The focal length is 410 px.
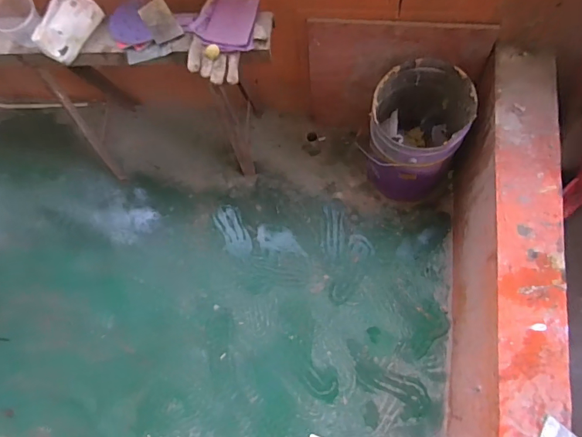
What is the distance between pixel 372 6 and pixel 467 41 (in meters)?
0.28

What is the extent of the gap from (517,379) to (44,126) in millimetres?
1881

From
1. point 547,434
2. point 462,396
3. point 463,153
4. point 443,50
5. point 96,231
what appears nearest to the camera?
point 547,434

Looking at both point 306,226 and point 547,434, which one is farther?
point 306,226

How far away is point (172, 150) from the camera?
164.7 centimetres

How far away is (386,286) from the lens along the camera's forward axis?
1.36 m

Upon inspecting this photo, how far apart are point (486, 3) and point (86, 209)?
1431 mm

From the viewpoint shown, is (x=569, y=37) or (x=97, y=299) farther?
(x=97, y=299)

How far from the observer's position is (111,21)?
1.13 metres

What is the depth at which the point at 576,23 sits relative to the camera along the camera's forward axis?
1042 mm

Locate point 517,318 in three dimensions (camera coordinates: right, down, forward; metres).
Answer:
(0.542, 0.242, 0.932)

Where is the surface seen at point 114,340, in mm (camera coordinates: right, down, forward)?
(-593, 420, 1359)

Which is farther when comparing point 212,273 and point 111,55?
point 212,273

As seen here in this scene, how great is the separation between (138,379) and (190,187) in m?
0.70

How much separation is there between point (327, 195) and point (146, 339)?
0.81m

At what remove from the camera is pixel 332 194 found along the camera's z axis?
59.46 inches

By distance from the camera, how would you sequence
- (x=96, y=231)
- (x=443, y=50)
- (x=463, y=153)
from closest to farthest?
(x=443, y=50) < (x=463, y=153) < (x=96, y=231)

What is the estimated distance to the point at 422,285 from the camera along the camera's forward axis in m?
1.37

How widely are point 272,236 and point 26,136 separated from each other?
3.569 feet

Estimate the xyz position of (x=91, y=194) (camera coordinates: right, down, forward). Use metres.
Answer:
(-0.747, -0.075, 1.592)

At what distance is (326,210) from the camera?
149.0 cm

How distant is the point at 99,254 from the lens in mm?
1485

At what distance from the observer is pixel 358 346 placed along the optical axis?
1298mm
